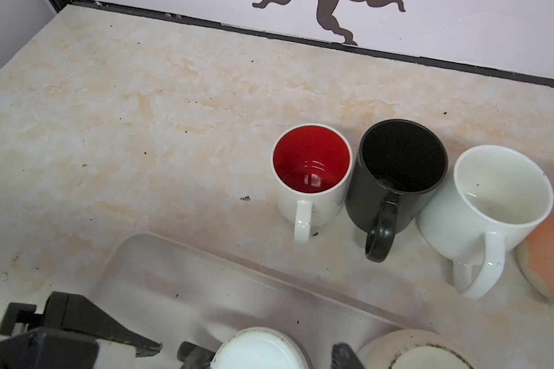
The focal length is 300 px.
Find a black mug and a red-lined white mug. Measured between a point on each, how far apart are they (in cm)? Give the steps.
Black mug: pixel (402, 157), depth ≈ 32.7 cm
Red-lined white mug: pixel (312, 152), depth ≈ 35.3 cm
Difference across the image ≈ 9.4 cm
Depth difference = 35.3 − 32.7 = 2.6 cm
Total distance = √(difference across the image² + depth difference²) = √(9.4² + 2.6²) = 9.8 cm
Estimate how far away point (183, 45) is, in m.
0.543
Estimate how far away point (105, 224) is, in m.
0.384
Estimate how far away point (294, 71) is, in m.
0.487
